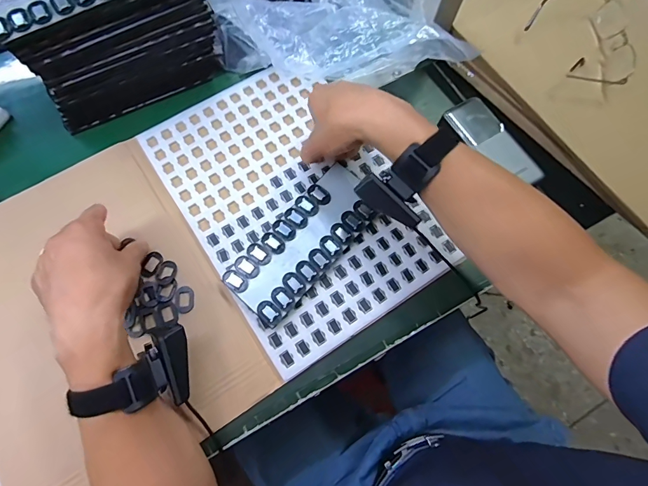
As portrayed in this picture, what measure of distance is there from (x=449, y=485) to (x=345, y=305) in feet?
0.694

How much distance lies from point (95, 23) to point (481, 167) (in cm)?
40.3

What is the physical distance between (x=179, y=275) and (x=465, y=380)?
0.433 metres

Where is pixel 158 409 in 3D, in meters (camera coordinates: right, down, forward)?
(-0.144, 0.145, 0.314)

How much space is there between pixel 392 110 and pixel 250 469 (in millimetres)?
506

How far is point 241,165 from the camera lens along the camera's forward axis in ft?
1.518

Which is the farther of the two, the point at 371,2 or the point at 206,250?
the point at 371,2

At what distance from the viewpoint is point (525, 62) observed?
1.540 feet

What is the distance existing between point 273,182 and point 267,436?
365 millimetres

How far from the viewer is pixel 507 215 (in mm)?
332

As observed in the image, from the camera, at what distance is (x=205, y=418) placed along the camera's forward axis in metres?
0.363

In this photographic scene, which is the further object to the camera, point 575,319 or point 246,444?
point 246,444

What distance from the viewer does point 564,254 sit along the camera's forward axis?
31.6 cm

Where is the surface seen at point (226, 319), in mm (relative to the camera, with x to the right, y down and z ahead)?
(-109, 84, 405)

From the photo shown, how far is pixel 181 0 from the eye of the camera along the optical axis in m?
0.399

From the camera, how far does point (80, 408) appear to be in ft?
0.936

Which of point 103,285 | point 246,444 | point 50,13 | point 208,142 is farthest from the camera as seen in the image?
point 246,444

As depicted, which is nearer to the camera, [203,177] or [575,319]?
[575,319]

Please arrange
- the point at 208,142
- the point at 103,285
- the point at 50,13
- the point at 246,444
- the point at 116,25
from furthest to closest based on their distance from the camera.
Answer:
1. the point at 246,444
2. the point at 208,142
3. the point at 116,25
4. the point at 50,13
5. the point at 103,285

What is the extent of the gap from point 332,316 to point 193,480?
0.199 m

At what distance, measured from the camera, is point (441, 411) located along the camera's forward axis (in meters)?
0.508

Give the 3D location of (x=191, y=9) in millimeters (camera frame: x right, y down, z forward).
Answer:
(-151, -265, 413)

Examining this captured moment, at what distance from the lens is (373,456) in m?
0.475
